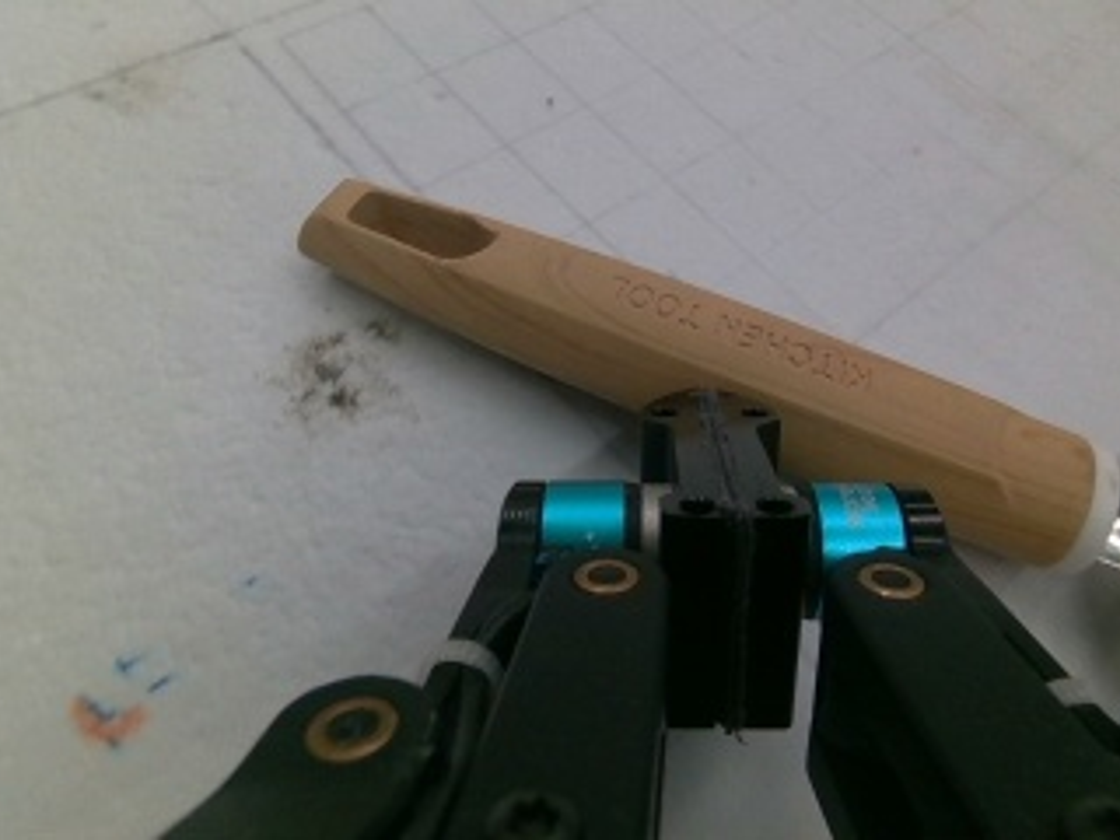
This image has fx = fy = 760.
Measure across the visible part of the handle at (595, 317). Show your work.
Real size ≈ 12.1 cm
Edges: (317, 206), (1107, 522)
Size in the image = √((1107 − 317)² + (522 − 206)²) = 851 px
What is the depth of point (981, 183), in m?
0.157
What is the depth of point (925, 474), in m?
0.093
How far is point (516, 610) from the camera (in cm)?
7.3
